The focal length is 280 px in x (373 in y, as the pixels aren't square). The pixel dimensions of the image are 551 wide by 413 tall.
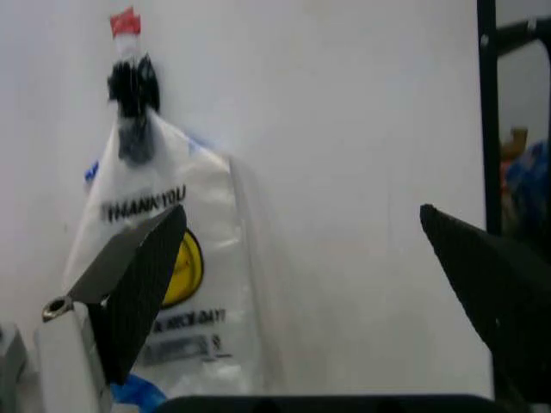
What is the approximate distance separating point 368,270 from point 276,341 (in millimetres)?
178

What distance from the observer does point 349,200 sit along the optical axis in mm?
416

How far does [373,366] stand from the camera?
446 mm

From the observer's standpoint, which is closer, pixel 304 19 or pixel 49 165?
pixel 304 19

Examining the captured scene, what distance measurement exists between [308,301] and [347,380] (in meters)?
0.12

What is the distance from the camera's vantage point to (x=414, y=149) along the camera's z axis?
38.4 centimetres

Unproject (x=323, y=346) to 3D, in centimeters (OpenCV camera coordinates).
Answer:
(8.3, 16.9, 46.1)

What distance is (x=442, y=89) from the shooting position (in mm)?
365

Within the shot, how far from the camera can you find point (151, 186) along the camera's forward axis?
1.508ft

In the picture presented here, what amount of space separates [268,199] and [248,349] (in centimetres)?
18.1

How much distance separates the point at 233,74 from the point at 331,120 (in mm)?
159

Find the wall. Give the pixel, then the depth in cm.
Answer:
(344,172), 41.2 cm

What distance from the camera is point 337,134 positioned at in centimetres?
40.6

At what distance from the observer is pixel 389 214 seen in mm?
405

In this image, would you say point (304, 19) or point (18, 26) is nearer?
point (304, 19)

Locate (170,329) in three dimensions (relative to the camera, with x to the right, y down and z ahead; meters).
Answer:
(-0.177, 0.154, 0.477)

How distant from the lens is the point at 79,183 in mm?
541

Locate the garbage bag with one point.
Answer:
[215,267]
